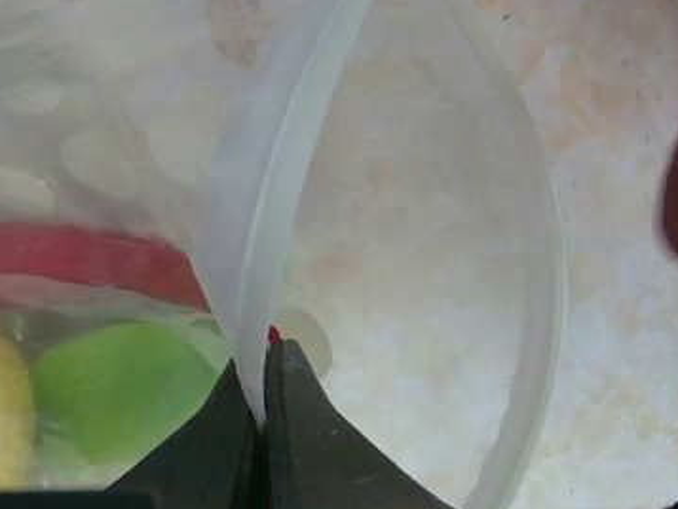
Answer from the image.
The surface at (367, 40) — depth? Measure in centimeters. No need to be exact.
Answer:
39 centimeters
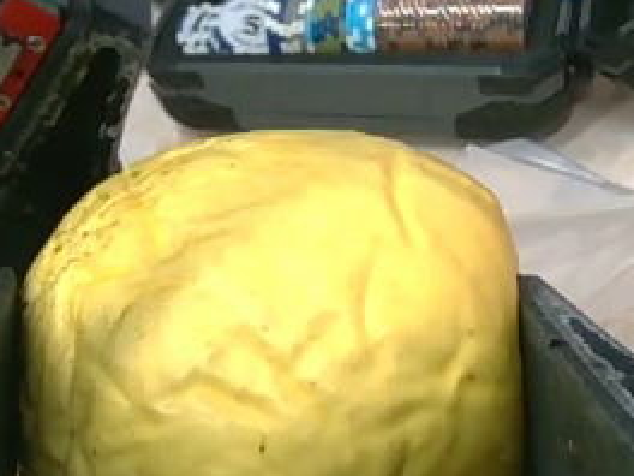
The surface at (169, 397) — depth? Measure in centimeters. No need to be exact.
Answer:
11 centimeters
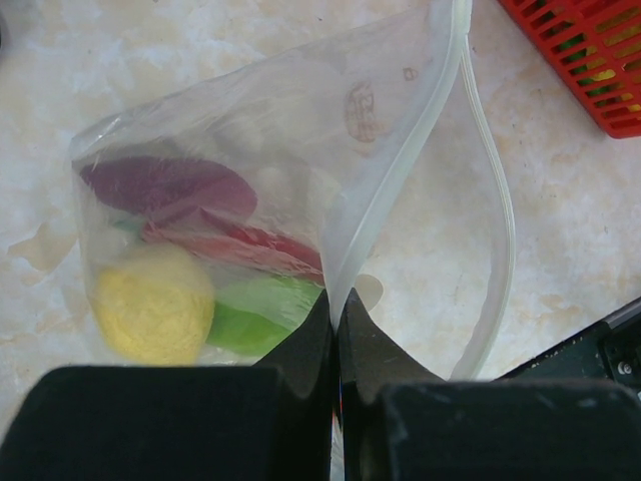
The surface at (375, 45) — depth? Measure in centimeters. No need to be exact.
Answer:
38 centimeters
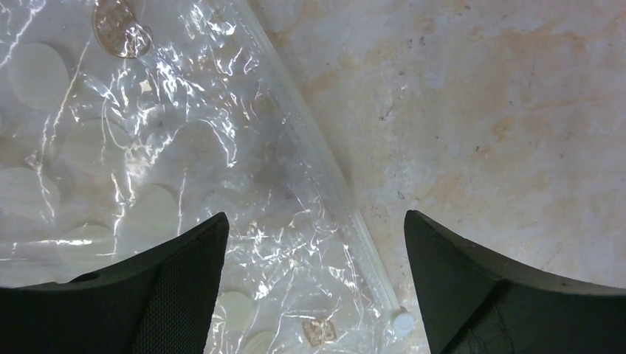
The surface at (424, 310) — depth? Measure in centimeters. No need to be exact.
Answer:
12 centimeters
